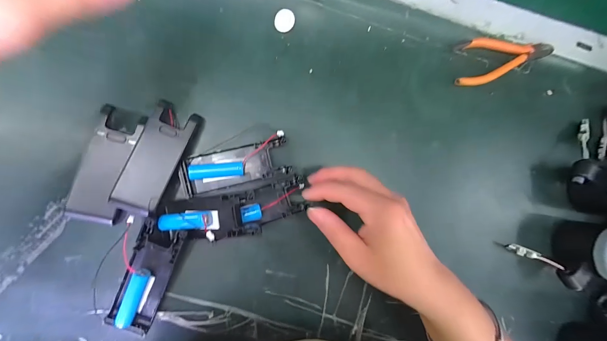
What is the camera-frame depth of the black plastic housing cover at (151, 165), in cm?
24.3
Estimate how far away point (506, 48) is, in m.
0.30
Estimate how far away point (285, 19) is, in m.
0.27
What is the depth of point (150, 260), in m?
0.23
